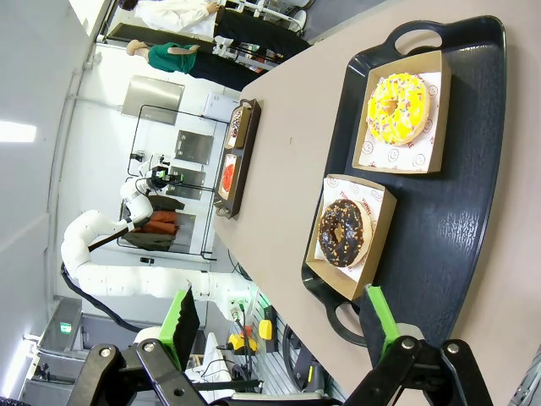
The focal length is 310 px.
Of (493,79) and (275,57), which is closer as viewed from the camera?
(493,79)

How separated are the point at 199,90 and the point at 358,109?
4.350 metres

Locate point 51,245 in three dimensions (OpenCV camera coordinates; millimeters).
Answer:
(-3004, 479, 3439)

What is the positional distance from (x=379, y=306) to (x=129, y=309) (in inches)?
184.69

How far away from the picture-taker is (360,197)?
0.386 meters

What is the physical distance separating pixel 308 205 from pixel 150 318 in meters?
4.380

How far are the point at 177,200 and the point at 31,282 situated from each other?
7.569 ft

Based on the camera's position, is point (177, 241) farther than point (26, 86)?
Yes

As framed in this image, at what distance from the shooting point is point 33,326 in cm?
274.7

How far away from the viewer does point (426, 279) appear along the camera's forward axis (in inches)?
11.78

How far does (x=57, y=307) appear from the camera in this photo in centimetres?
344.1

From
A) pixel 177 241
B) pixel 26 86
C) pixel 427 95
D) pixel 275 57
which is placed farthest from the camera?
pixel 177 241

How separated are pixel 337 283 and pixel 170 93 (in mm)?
4427

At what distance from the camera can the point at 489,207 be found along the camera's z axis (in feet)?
0.734

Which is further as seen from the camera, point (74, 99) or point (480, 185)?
point (74, 99)

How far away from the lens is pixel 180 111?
421.6 centimetres

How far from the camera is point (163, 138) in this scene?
4.162 metres

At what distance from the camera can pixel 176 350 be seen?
0.315 feet

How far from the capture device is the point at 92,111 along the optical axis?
3.675 m

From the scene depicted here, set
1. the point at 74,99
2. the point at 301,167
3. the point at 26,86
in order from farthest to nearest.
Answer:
the point at 74,99 → the point at 26,86 → the point at 301,167

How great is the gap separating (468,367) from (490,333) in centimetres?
21.2

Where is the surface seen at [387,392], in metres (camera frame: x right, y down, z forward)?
(0.031, 0.048, 0.068)

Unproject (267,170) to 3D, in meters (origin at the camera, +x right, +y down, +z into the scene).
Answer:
(-0.010, -0.103, 0.783)
